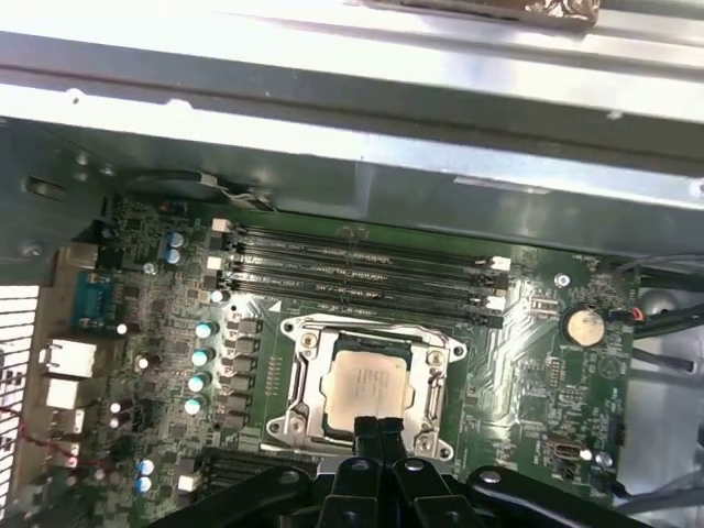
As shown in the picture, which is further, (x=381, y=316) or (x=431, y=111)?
(x=381, y=316)

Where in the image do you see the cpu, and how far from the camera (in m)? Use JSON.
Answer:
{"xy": [366, 385], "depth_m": 0.232}

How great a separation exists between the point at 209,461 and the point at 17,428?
9.1cm

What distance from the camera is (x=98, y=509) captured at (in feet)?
0.785

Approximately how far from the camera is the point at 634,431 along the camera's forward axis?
25.0 centimetres

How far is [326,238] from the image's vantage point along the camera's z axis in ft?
0.791

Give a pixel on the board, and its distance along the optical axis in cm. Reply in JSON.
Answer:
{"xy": [529, 373], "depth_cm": 23.9}

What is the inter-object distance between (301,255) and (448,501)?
16.7cm

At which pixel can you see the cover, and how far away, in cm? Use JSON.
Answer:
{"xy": [440, 355], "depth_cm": 23.4}

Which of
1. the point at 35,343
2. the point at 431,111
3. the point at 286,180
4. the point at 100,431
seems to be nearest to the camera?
the point at 431,111

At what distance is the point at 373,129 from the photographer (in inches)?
3.71

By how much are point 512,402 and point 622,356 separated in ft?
0.217

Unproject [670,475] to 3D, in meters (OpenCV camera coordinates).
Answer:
(0.185, 0.119, 0.249)

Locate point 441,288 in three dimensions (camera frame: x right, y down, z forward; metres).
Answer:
(0.050, 0.011, 0.239)

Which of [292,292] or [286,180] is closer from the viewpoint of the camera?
[286,180]

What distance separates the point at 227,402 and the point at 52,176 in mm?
136

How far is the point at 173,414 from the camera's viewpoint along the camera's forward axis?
240 millimetres

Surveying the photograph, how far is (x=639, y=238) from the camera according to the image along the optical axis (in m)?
0.186

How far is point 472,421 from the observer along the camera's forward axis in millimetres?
238

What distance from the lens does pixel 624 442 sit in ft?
0.765
